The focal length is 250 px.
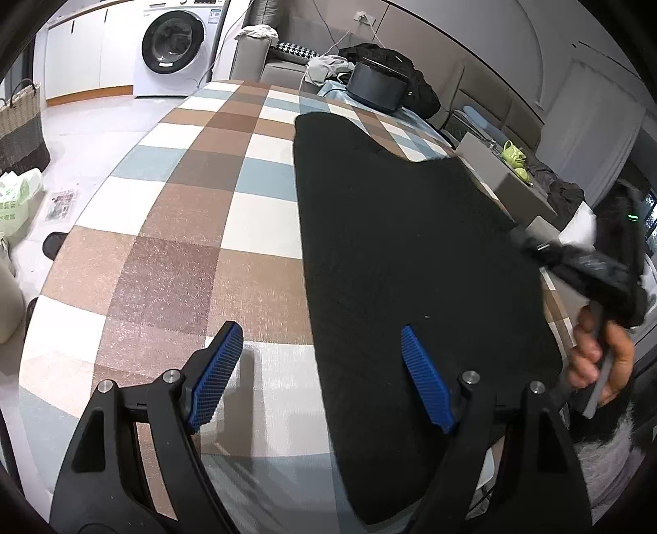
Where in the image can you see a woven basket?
(21, 123)

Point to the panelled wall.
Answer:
(472,45)

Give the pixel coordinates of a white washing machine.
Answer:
(175, 47)

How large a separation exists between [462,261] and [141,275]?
322 millimetres

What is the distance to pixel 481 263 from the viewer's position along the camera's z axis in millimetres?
275

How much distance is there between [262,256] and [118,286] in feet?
0.397

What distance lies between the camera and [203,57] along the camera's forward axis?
1.558 meters

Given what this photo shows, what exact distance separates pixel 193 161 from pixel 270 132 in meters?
0.156

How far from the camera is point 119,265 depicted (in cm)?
15.1

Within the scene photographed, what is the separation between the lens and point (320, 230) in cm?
23.5

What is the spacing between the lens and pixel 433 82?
7.896 ft

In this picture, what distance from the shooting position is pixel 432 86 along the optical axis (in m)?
2.444

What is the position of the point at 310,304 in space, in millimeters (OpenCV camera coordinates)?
(-7, 33, 188)

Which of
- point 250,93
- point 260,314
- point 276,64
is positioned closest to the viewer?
point 260,314

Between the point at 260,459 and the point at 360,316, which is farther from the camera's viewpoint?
the point at 360,316

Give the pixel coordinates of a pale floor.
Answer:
(90,140)

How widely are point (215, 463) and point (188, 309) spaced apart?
10.3cm

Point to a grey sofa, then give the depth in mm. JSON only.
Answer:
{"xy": [282, 65], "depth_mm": 1655}

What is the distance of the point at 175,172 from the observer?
9.28 inches

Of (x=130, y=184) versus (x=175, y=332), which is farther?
(x=130, y=184)

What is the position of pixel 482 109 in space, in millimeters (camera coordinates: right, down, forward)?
(2398, -2242, 2665)

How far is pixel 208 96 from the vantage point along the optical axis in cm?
41.3
